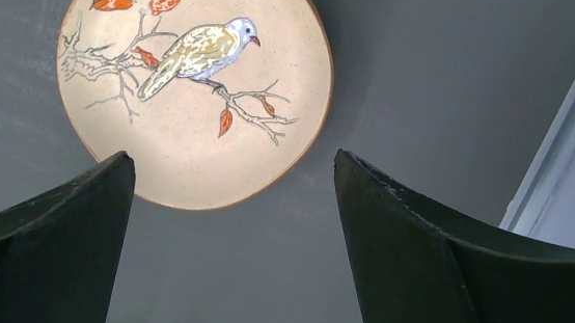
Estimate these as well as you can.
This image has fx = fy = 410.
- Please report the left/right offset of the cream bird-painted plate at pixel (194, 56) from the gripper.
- left: 1.3 in
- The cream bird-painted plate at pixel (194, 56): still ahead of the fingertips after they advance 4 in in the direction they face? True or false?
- true
